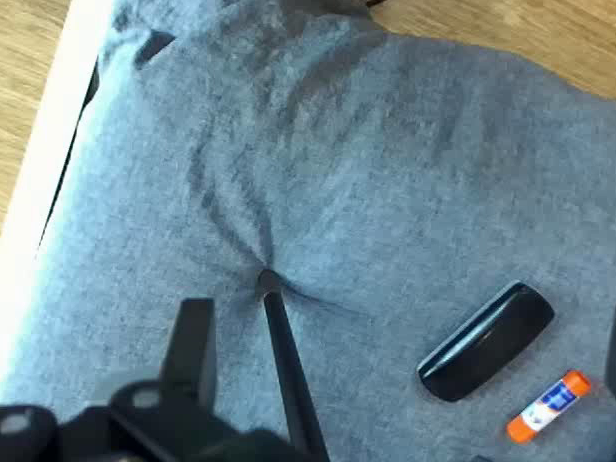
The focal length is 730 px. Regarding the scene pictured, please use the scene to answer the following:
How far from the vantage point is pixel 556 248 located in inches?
32.47

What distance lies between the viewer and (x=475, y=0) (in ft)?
4.197

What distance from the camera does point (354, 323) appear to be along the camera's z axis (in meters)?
0.817

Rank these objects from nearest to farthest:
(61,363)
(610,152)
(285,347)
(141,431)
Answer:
(141,431) < (285,347) < (61,363) < (610,152)

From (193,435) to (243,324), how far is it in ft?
2.306

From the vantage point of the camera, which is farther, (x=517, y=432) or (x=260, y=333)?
(x=517, y=432)

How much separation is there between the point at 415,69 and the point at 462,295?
25.9cm

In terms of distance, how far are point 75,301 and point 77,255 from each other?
48 millimetres

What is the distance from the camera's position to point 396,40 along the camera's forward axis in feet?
2.826

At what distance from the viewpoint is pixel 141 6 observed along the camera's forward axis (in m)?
0.790

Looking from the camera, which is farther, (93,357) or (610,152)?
(610,152)

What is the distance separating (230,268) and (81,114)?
0.800ft

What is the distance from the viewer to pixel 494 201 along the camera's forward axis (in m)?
0.810

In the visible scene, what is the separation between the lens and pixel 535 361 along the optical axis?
84.7 cm

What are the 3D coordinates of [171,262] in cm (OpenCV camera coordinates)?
(-14.3, 3.3, 76.1)

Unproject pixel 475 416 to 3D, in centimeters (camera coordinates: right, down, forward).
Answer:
(19.5, 21.8, 86.2)

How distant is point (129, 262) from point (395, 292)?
0.943ft

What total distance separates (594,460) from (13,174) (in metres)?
0.938

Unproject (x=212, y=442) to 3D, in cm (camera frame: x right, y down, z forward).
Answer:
(-1.3, 2.9, 9.8)

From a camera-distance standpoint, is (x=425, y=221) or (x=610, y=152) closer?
(x=425, y=221)

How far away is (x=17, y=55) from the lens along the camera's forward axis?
1.129 metres

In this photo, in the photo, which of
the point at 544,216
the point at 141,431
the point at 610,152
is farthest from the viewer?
the point at 610,152

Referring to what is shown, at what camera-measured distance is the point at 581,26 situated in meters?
1.327
